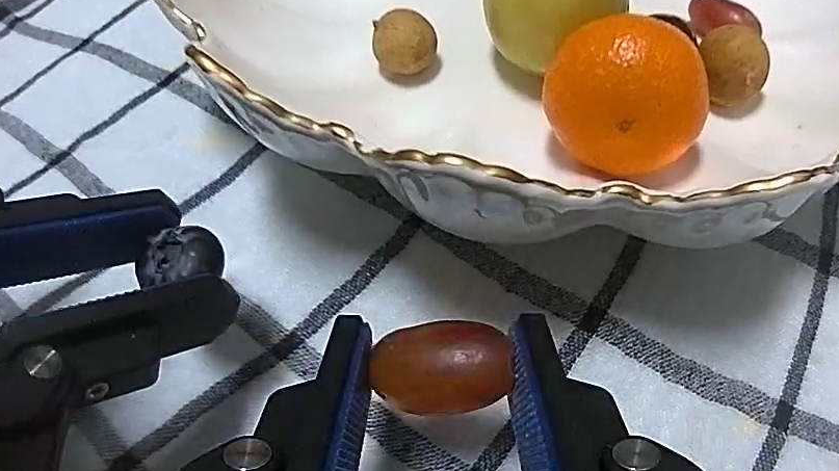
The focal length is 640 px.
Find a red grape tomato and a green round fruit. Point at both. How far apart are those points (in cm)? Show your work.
Red grape tomato: pixel (442, 366), depth ~ 10.9 cm
Green round fruit: pixel (554, 4), depth ~ 18.0 cm
Gap across the image ~ 8.8 cm
Depth gap = 18.0 - 10.9 = 7.1 cm
Straight-line distance = sqrt(gap across the image**2 + depth gap**2) = sqrt(8.8**2 + 7.1**2) = 11.3 cm
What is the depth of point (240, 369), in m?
0.157
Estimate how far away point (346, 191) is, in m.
0.196
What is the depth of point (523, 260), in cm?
17.6
